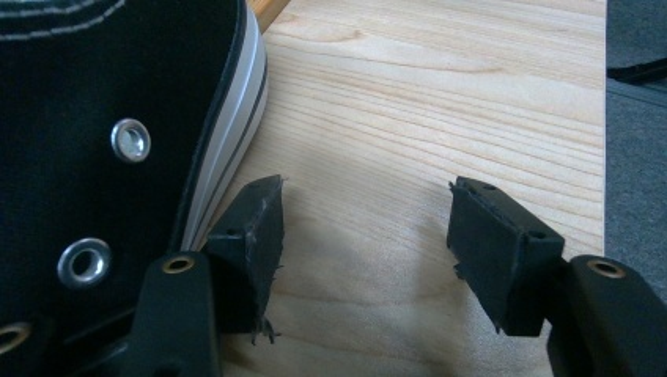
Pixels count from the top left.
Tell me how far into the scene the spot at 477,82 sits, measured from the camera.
about 14.4cm
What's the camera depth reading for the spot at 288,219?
about 11.3cm
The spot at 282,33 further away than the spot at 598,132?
yes
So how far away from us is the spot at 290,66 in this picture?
about 14.9cm
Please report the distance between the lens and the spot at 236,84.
about 9.6cm
